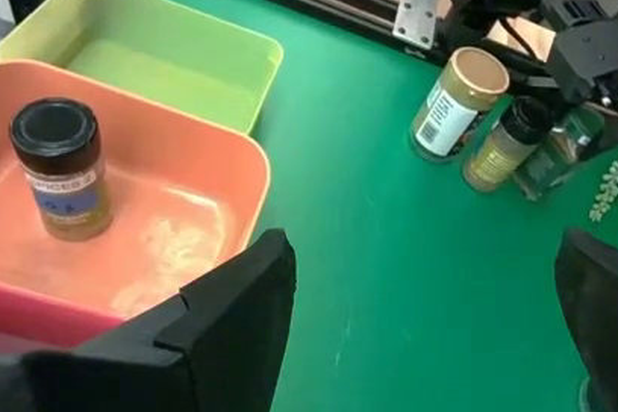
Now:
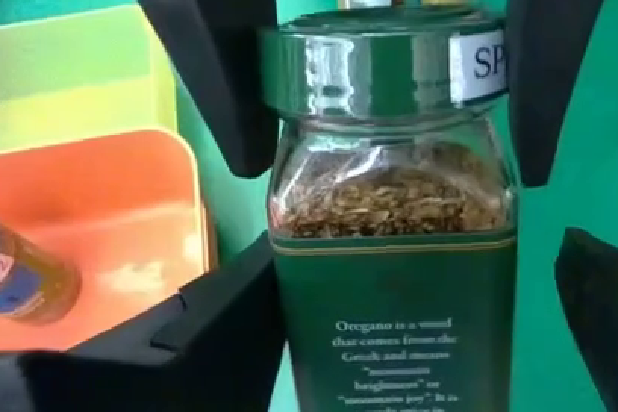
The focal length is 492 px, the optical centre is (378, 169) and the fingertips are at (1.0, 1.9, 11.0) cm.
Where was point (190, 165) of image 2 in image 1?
[263, 183]
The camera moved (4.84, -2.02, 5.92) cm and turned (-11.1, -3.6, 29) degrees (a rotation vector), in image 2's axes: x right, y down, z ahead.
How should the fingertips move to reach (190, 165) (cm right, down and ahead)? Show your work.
Same point in image 1: (263, 183)
Lens distortion: small
Without the rotation = (263, 183) rotated by (11.1, 3.6, -29) degrees = (291, 138)
Parallax in x = 291 - 190 = 101 px
Pixels from centre = 291 - 378 = -87 px
Depth = (focal length × move right - pixels from centre × move ahead) / parallax = (492 × 4.84 - (-87) × 5.92) / 101 = (2381.28 - (-515.04)) / 101 = 2896.32 / 101 = 28.7 cm
Right of the camera = (x - centre x) × depth / focal length = (190 - 378) × 28.7 / 492 = -11.0 cm
Down from the camera = (y - centre y) × depth / focal length = (165 - 169) × 28.7 / 492 = -0.2 cm
From the fingertips = (right, down, depth) - fingertips = (-11.0, -0.2, 28.7) - (1.0, 1.9, 11.0) = (-12.0, -2.1, 17.7) cm
Would closing now pinch that exact spot? no
